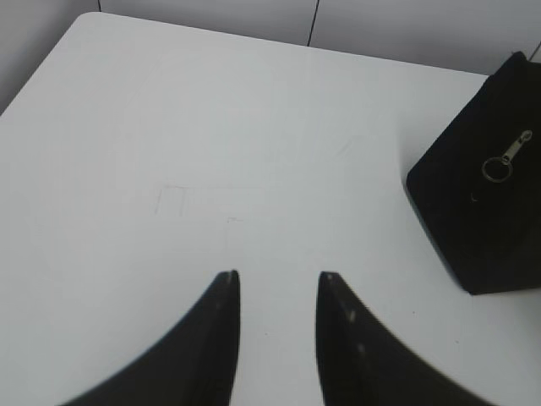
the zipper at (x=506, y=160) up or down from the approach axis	down
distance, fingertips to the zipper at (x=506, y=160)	12.3 in
